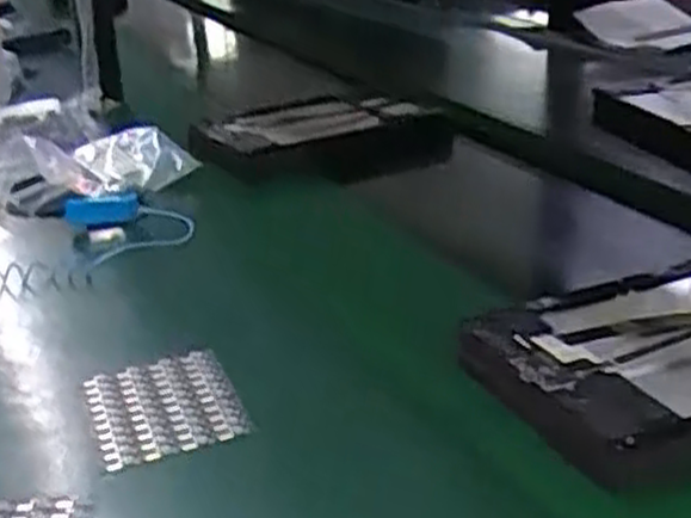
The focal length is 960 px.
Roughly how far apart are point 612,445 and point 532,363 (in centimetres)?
7.4

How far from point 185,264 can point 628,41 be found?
2.666ft

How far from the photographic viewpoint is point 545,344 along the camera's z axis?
0.54m

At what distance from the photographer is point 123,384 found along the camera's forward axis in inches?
21.99

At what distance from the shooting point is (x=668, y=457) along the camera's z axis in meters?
0.46

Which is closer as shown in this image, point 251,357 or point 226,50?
point 251,357

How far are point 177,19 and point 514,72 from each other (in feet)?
4.97

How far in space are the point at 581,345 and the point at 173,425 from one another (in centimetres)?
22.6

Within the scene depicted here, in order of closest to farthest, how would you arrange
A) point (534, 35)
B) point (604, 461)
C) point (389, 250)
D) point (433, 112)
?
point (604, 461)
point (389, 250)
point (433, 112)
point (534, 35)

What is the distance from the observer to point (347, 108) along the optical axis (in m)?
1.05

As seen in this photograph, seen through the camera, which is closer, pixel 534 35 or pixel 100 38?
pixel 100 38

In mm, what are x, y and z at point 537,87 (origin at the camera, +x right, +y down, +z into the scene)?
(232, -207, 1165)

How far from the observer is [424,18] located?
1704 mm

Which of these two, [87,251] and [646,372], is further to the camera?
[87,251]

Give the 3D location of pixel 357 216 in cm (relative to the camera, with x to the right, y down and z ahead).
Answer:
(1.0, -3.6, 82.4)

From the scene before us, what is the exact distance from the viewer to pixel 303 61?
5.528ft

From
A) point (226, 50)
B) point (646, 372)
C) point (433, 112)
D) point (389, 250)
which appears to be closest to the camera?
point (646, 372)

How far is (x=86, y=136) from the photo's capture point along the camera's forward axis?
39.56 inches

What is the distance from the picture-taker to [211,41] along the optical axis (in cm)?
245.3

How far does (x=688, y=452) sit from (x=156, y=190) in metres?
0.55

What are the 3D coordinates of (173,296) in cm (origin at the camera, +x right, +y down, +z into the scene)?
(-15.9, 3.5, 88.2)

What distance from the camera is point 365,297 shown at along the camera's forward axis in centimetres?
77.7

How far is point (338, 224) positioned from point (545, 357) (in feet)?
1.14
